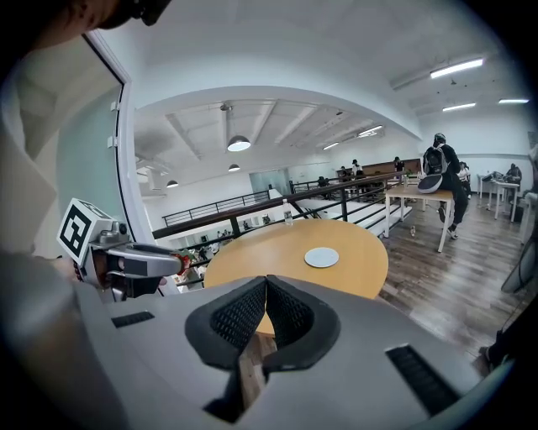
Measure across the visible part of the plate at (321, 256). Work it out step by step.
Real size ≈ 16.0 cm
Edges: (304, 257), (339, 257)
Size in the image = 339 − 304 = 35 px
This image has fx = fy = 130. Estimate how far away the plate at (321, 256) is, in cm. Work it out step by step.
Depth = focal length × real size / size in the image = 130 × 16.0 / 35 = 59.4 cm
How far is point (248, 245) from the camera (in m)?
0.879
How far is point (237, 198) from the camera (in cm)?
677.1
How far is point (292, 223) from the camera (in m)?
1.133
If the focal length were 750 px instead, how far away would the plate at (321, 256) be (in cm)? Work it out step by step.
Depth = focal length × real size / size in the image = 750 × 16.0 / 35 = 342.9 cm
